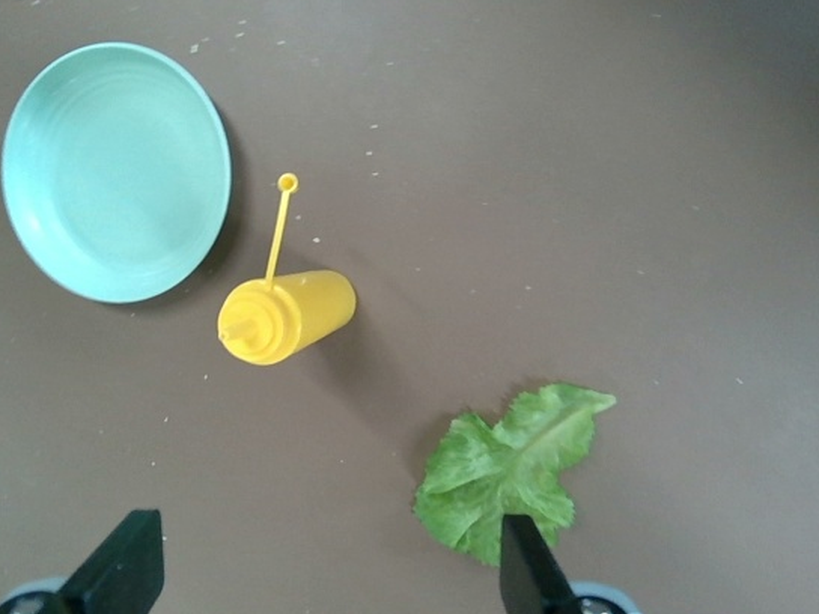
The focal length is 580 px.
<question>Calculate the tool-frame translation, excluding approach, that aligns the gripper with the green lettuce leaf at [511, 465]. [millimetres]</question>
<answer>In the tool frame, pointing the fingers straight at the green lettuce leaf at [511, 465] calls for a shift of 114 mm to the right and 83 mm down.</answer>
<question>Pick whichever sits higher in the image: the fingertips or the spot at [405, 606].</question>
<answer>The fingertips are higher in the image.</answer>
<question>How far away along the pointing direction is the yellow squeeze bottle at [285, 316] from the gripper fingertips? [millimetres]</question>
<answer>Still 156 mm.</answer>
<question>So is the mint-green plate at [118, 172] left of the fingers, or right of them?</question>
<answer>It's left for the mint-green plate at [118, 172].</answer>
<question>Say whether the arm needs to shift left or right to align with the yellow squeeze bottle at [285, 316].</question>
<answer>The answer is left.</answer>
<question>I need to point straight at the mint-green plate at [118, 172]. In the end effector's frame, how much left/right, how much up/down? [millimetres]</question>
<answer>The alignment correction needed for the mint-green plate at [118, 172] in the gripper's frame is 196 mm to the left and 140 mm up.</answer>
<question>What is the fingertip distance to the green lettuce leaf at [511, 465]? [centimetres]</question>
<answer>It measures 30 cm.</answer>
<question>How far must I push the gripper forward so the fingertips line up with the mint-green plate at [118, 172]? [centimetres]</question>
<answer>Roughly 33 cm ahead of the tips.</answer>
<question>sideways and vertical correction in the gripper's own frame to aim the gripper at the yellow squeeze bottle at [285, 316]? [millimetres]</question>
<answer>It's 36 mm to the left and 41 mm up in the gripper's frame.</answer>
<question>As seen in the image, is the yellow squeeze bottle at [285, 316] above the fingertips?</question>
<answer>Yes.</answer>
